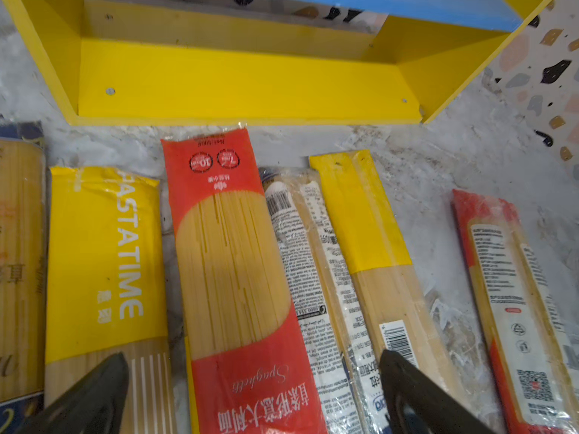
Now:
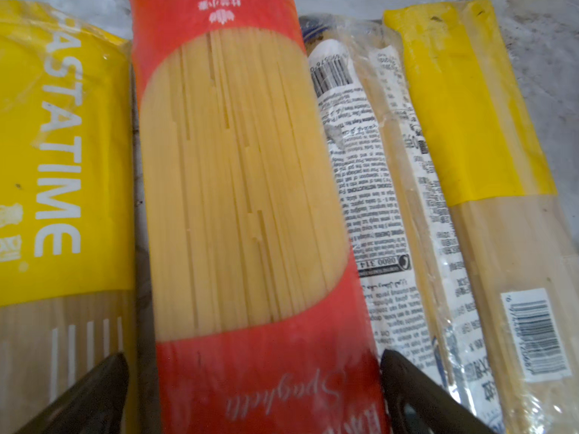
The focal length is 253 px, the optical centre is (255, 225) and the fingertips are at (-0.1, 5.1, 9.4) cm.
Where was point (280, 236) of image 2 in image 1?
[254, 300]
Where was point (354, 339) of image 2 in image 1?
[293, 349]
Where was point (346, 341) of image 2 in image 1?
[289, 350]
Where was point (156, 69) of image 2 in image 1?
[186, 214]
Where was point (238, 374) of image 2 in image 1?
[236, 371]
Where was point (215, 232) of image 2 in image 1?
[222, 300]
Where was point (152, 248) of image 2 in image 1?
[187, 310]
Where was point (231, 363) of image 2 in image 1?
[231, 366]
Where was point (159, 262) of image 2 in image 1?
[192, 318]
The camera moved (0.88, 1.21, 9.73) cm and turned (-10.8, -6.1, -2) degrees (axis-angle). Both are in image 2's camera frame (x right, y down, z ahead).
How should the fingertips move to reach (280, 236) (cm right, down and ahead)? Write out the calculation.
In image 1: (254, 300)
Lens distortion: small, but non-square pixels can throw off triangulation
Estimated depth ≈ 8.7 cm
Right of the camera = (x − centre x) × depth ÷ focal length = (280 − 255) × 8.7 ÷ 253 = 0.9 cm
Down from the camera = (y − centre y) × depth ÷ focal length = (236 − 225) × 8.7 ÷ 253 = 0.4 cm
From the fingertips = (right, down, depth) − fingertips = (0.9, 0.4, 8.7) − (-0.1, 5.1, 9.4) = (1.0, -4.7, -0.7) cm
Is that point where the fingertips would close? no
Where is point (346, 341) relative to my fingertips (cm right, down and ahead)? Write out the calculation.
In image 1: (289, 350)
Lens distortion: small, but non-square pixels can throw off triangulation
Estimated depth ≈ 8.4 cm
Right of the camera ≈ 3.0 cm
Down from the camera ≈ 3.6 cm
From the fingertips = (right, down, depth) − fingertips = (3.0, 3.6, 8.4) − (-0.1, 5.1, 9.4) = (3.1, -1.5, -1.0) cm
Is that point where the fingertips would close? maybe
